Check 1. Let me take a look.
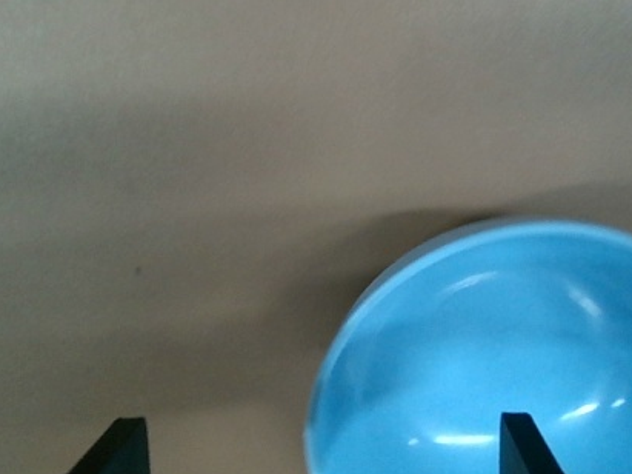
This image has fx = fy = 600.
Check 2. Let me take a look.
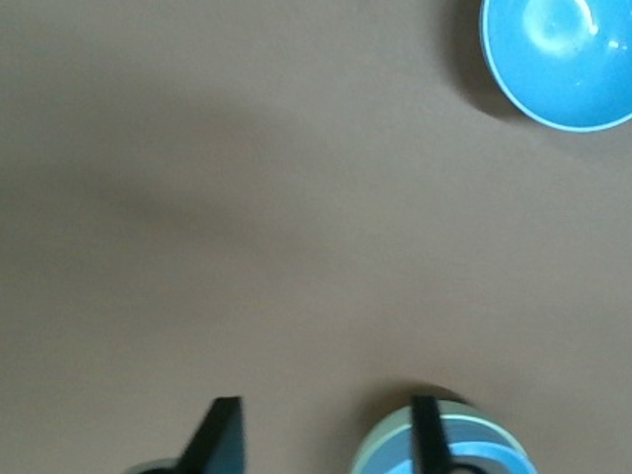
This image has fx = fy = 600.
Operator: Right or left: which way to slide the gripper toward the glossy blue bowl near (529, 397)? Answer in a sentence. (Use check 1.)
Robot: Relative to my fingers, the glossy blue bowl near (529, 397) is on my right.
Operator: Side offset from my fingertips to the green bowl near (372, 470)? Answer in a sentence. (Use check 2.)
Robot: The lateral shift required before the jaws line up with the green bowl near (372, 470) is 1.5cm right.
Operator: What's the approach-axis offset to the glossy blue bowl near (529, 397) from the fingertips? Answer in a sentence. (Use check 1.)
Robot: Measured along the approach axis, the fingertips are short of the glossy blue bowl near (529, 397) by 6.5cm.
